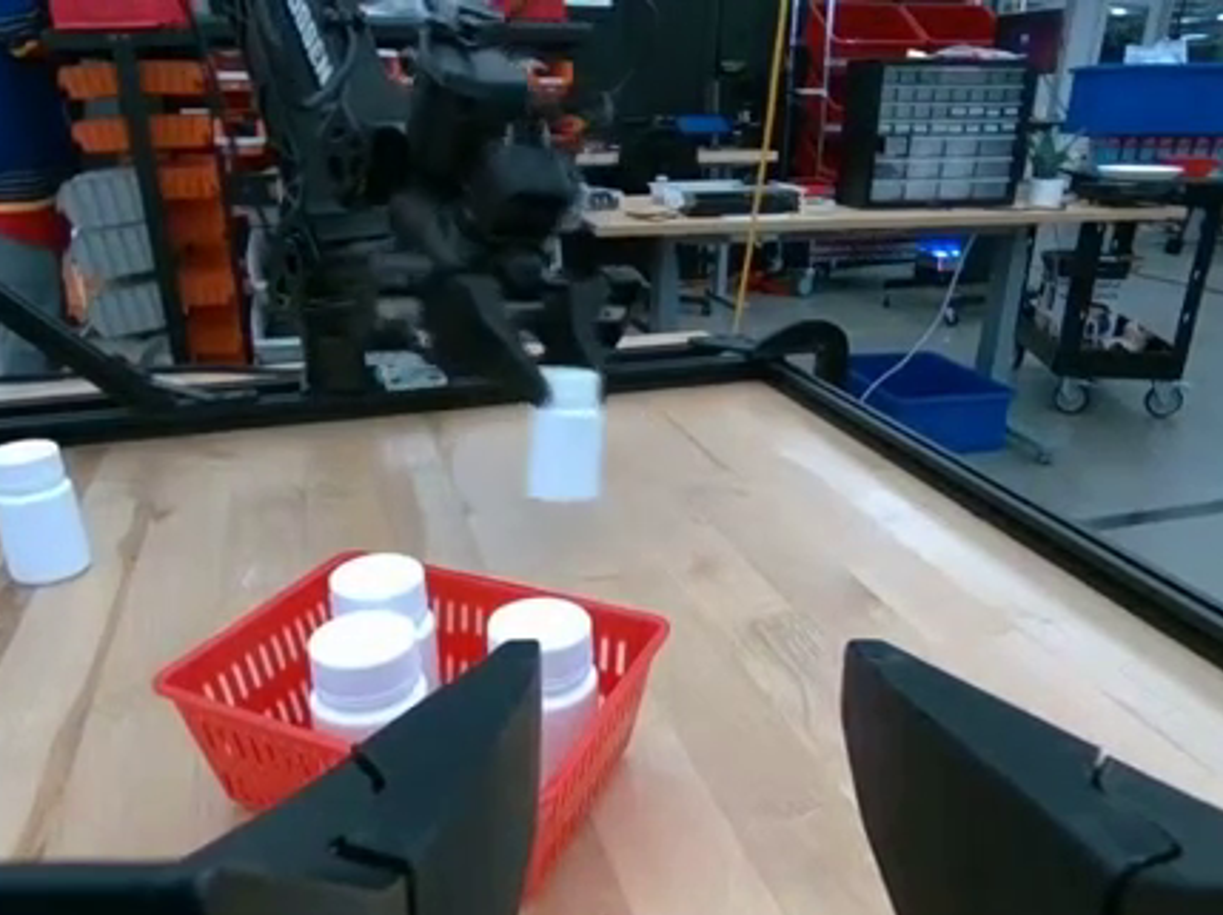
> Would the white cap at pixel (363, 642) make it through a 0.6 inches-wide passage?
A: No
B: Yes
A
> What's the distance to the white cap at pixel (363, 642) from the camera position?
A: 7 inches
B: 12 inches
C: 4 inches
B
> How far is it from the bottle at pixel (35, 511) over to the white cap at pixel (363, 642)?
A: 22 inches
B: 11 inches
B
